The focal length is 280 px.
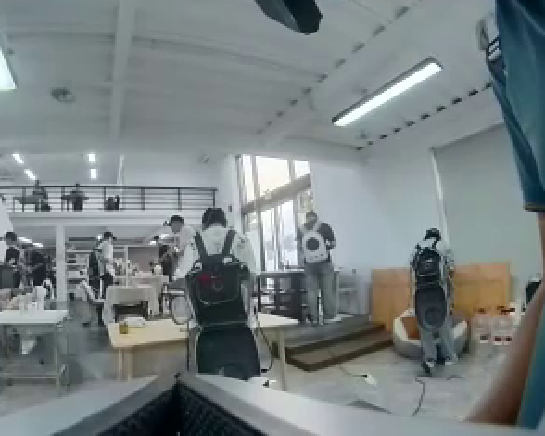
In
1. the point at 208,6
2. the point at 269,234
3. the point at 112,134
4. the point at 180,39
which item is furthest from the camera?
the point at 269,234

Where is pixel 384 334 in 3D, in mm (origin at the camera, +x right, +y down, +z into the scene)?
(1563, 1511, 3741)

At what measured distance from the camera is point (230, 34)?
6.131 feet

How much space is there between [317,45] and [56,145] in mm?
2667

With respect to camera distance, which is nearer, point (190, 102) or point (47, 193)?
point (190, 102)

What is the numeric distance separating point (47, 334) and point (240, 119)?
314.2 centimetres

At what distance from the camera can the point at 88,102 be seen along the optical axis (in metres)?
2.170

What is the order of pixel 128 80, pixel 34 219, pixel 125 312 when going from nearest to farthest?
1. pixel 128 80
2. pixel 125 312
3. pixel 34 219

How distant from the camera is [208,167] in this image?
5058mm

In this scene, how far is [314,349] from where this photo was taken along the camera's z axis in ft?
10.826

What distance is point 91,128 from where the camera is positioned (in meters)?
2.423

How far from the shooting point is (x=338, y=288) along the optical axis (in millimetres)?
4314

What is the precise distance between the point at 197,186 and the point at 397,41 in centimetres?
374.0

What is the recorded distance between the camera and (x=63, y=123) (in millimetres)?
2249

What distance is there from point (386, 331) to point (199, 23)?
163.82 inches

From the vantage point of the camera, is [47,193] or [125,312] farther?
[47,193]

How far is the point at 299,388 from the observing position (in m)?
2.495

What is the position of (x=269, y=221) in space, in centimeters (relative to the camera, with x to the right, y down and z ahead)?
(-4.7, 6.9, 543.2)

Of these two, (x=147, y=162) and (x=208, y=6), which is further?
(x=147, y=162)

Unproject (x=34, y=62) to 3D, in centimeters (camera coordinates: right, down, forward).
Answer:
(-169.6, -127.0, 145.7)

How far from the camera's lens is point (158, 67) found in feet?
6.642

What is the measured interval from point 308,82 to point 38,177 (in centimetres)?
439.2

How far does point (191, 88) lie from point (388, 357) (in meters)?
3.600
